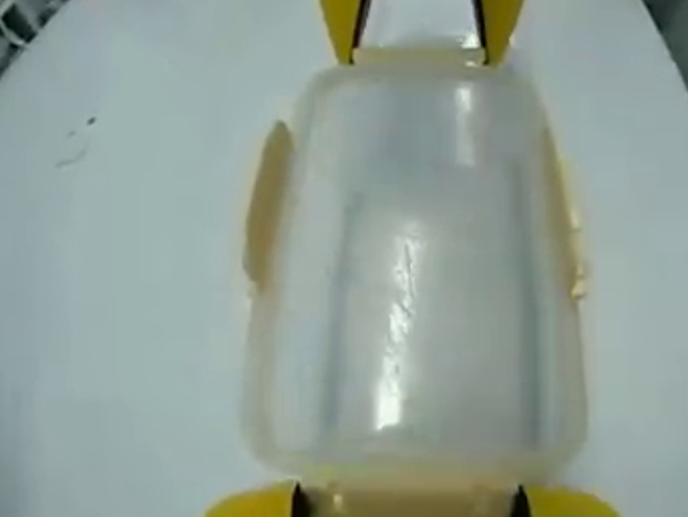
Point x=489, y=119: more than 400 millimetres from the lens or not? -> No.
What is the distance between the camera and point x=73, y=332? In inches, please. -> 11.3 inches.
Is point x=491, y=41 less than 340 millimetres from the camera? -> Yes.
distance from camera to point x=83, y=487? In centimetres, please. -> 22.9 centimetres.
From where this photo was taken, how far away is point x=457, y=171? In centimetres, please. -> 21.2 centimetres.
